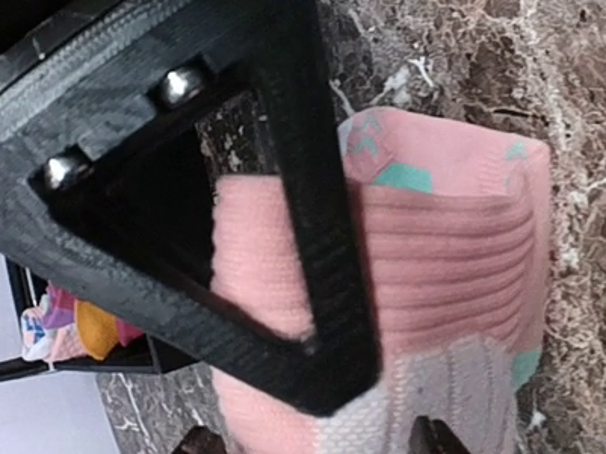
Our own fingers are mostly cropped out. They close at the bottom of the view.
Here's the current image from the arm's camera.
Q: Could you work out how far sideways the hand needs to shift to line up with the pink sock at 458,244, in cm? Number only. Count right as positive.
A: 2.8
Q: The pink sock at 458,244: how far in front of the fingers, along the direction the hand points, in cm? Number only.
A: 2.3
